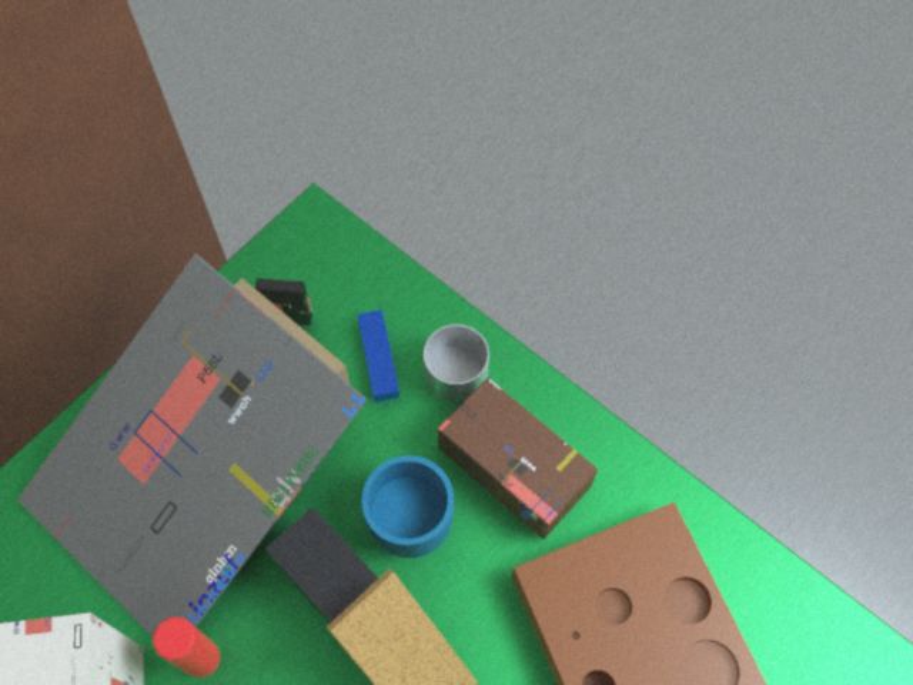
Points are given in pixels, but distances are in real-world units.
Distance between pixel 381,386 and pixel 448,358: 6 cm
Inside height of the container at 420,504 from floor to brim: 3 cm
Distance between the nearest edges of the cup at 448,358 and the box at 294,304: 10 cm
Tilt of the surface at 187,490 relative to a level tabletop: 25 degrees
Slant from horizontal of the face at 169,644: 0 degrees
